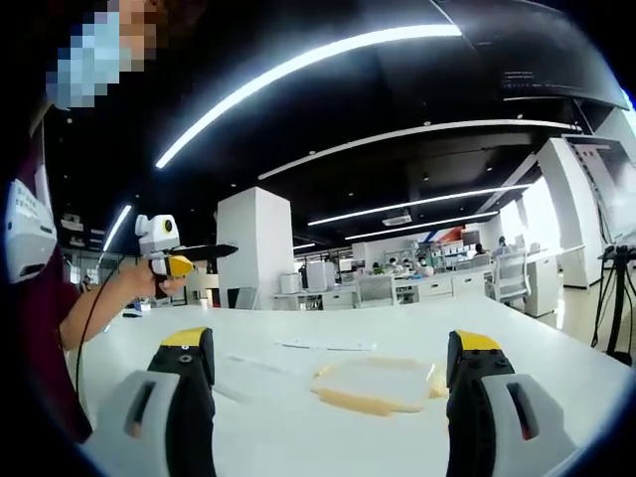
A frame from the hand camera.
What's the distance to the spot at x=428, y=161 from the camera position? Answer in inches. 132.7in.
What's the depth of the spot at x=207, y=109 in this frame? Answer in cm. 157.5cm.
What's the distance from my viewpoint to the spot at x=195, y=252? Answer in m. 0.338m.
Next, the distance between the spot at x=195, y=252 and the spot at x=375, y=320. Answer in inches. 26.8in.
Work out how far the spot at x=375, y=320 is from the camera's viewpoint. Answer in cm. 77.7cm.
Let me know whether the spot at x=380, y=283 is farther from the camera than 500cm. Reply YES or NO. NO.
